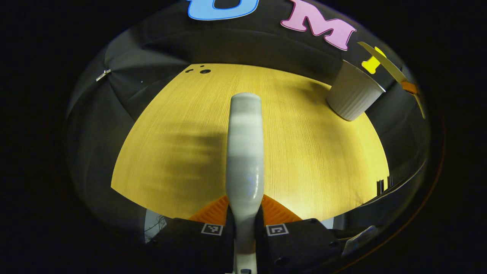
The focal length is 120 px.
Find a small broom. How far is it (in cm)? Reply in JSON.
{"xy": [245, 152], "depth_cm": 11.3}
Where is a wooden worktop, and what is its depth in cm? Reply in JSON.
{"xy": [304, 152], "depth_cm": 29.1}
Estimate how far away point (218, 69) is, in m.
0.532
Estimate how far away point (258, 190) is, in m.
0.103
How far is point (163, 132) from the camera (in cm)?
29.7
